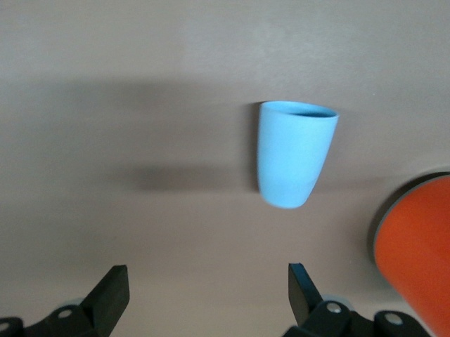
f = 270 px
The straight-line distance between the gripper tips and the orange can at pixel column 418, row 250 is two hundred fifty millimetres.
